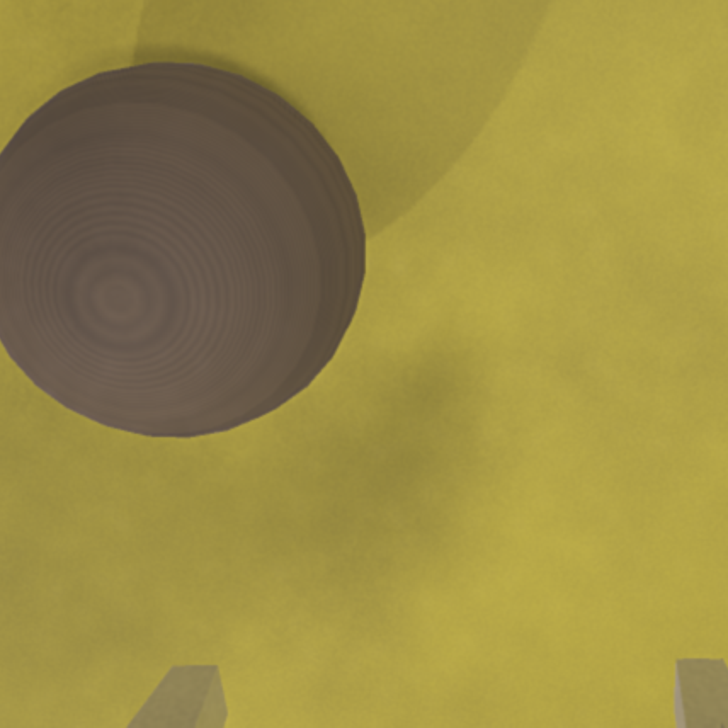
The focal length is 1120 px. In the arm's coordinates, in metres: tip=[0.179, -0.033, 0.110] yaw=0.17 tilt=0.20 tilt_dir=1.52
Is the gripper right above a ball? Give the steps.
Ball: at (169, 249)
Going straight down, the gripper lands at: (474, 331)
Offset right in the image ≈ -0.044 m
Offset up in the image ≈ 0.034 m
Image right, in the arm's axes = (cos(yaw), sin(yaw)) = (cos(0.17), sin(0.17)) = (0.986, 0.169)
Image up, in the arm's axes = (-sin(yaw), cos(yaw)) = (-0.169, 0.986)
Move = offset right * image right + offset up * image up = -0.044 * (0.986, 0.169) + 0.034 * (-0.169, 0.986) = (-0.049, 0.026) m
New position = tip + move = (0.179, -0.033) + (-0.049, 0.026) = (0.130, -0.007) m
Distance to move = sqrt((-0.049)^2 + 0.026^2) = 0.055 m
Lined up (within 0.02 m)? 0.055 >= 0.02, so no
